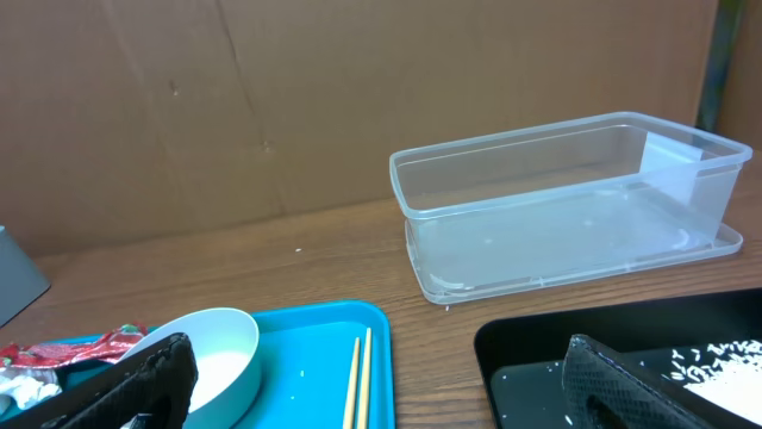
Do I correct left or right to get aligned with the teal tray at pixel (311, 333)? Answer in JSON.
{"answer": "left"}

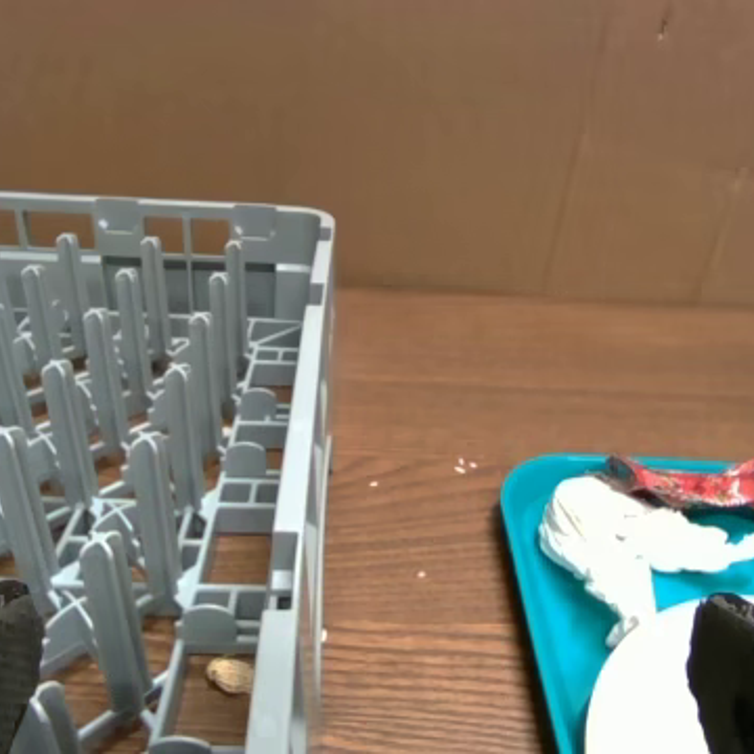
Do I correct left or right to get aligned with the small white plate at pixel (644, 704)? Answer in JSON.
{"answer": "right"}

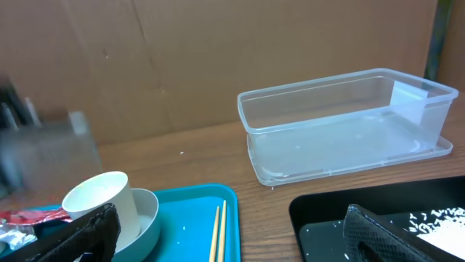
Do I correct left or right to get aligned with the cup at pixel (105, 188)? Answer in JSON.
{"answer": "left"}

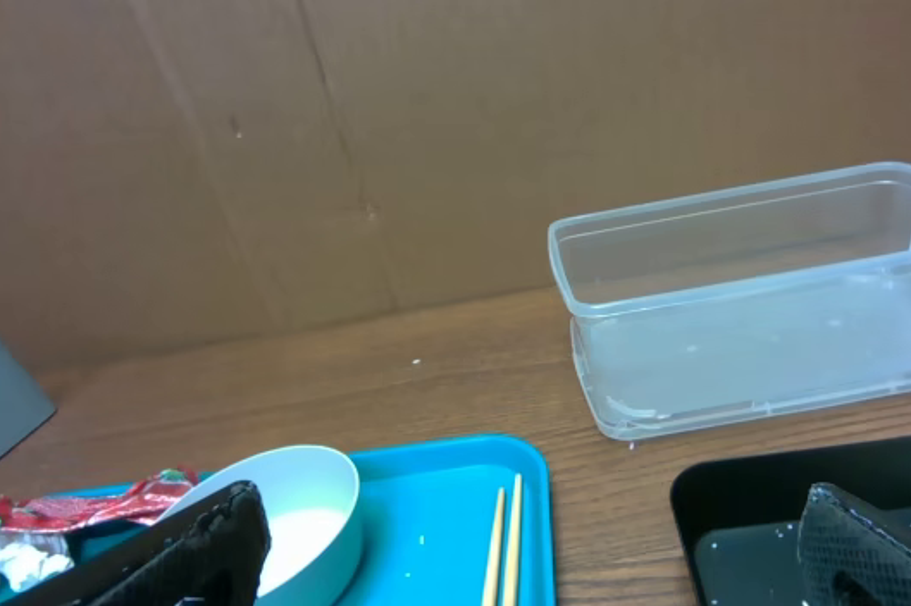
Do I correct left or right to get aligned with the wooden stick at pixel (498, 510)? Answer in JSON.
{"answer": "left"}

